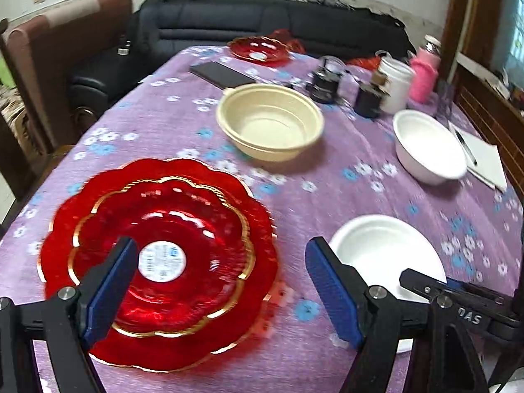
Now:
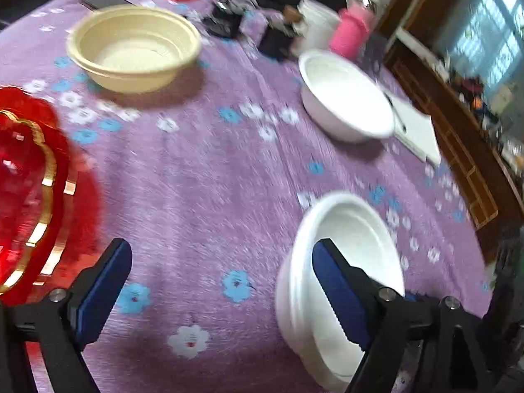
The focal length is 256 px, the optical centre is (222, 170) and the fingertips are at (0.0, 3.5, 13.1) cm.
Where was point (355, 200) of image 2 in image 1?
[442, 232]
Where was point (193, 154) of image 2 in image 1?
[331, 207]
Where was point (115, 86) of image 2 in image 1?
[265, 157]
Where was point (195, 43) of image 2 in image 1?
[319, 119]
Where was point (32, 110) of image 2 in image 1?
[216, 179]
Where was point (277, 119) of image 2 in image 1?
[382, 174]
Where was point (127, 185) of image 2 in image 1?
[292, 233]
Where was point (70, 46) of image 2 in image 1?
[221, 123]
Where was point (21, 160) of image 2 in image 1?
[206, 218]
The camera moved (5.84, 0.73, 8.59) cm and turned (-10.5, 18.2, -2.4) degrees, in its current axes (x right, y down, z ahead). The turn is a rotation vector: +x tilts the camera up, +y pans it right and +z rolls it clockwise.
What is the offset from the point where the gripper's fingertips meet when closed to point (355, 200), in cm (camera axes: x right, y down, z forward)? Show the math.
In image 1: (442, 232)
Lens distortion: too large to triangulate
Depth by eye ≈ 16.1 cm
Right of the camera ≈ 9.3 cm
Down from the camera ≈ 2.1 cm
From the fingertips = (right, down, depth) − fingertips = (9.3, 2.1, 16.1) − (0.0, 3.5, 13.1) = (9.3, -1.4, 3.0) cm
Would closing now pinch that exact spot? no
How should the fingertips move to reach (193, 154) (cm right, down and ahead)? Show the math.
In image 1: (331, 207)
Lens distortion: too large to triangulate
Depth by eye ≈ 22.1 cm
Right of the camera = (x − centre x) × depth ÷ focal length = (193 − 222) × 22.1 ÷ 256 = -2.5 cm
Down from the camera = (y − centre y) × depth ÷ focal length = (154 − 170) × 22.1 ÷ 256 = -1.4 cm
From the fingertips = (right, down, depth) − fingertips = (-2.5, -1.4, 22.1) − (0.0, 3.5, 13.1) = (-2.5, -4.9, 9.0) cm
Would closing now pinch that exact spot? no
